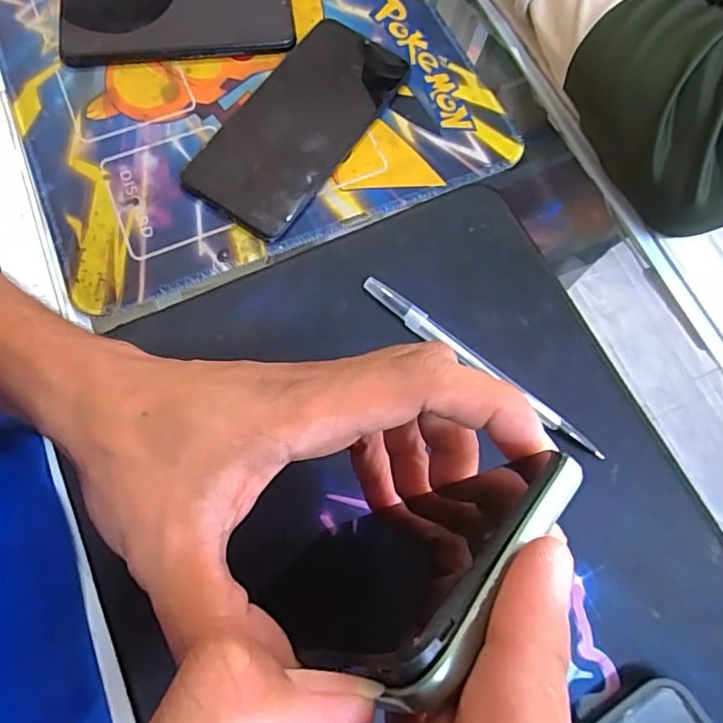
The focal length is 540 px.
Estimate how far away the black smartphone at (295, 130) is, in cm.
34.9
